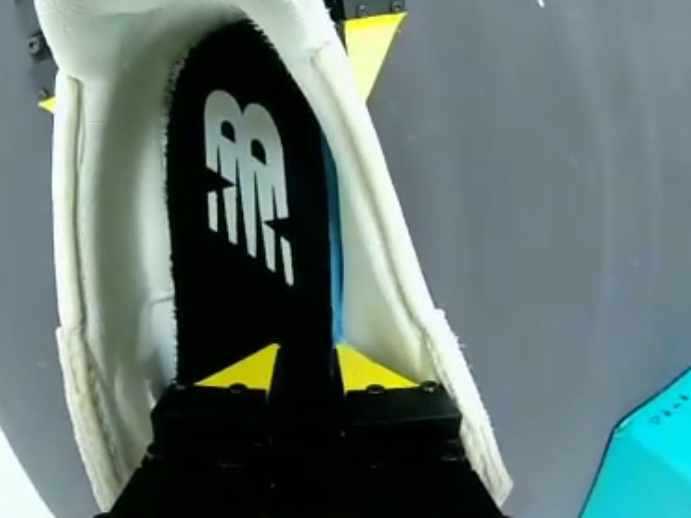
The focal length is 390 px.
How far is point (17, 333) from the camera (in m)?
0.156
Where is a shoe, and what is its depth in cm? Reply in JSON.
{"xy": [221, 234], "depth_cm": 11.9}
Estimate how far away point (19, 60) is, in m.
0.146
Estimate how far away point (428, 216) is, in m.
0.166
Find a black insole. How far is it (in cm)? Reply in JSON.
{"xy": [246, 173], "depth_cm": 11.5}
